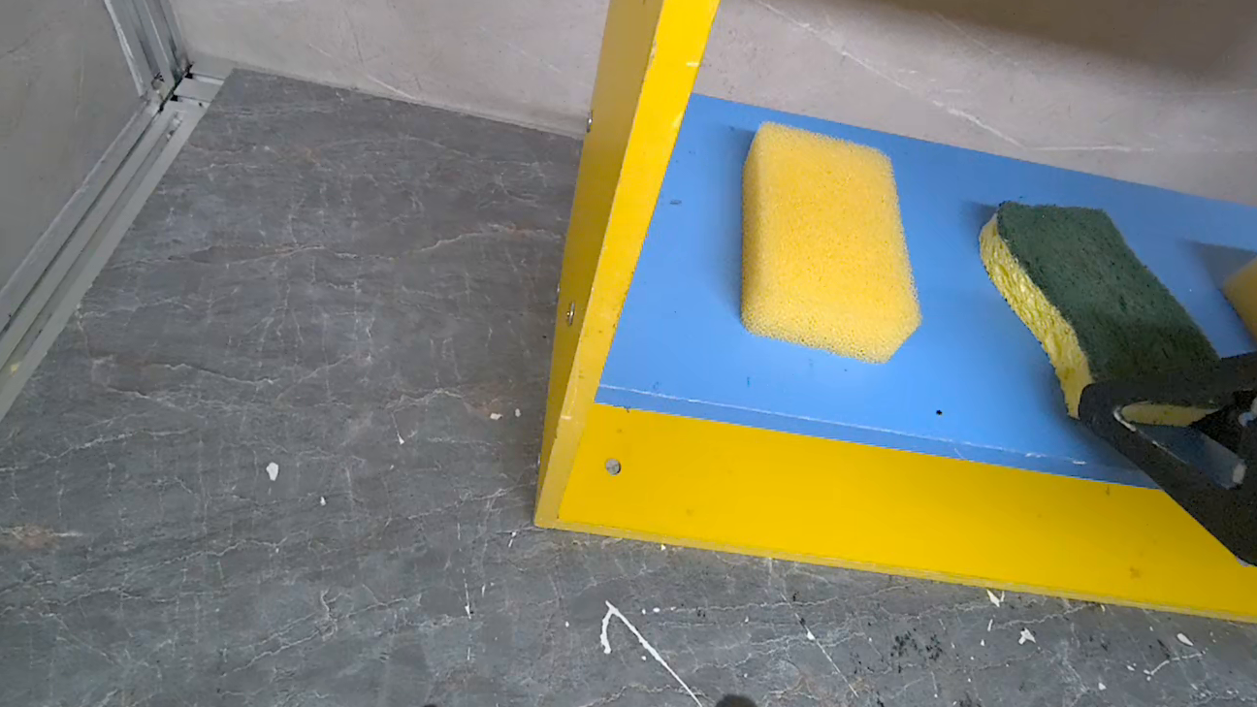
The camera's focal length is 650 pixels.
Suppose someone rolled the yellow sponge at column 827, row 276 directly at the white scratch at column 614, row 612. Would it head toward the right or left of the photo? Format: JSON

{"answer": "left"}

After a pan to centre the yellow sponge that stops halfway, on which side of centre does the yellow sponge remain, right or left? Format: JSON

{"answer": "right"}

Scanning the photo bottom row first and moving up, which gets encountered later, the white scratch or the yellow sponge? Format: JSON

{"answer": "the yellow sponge"}

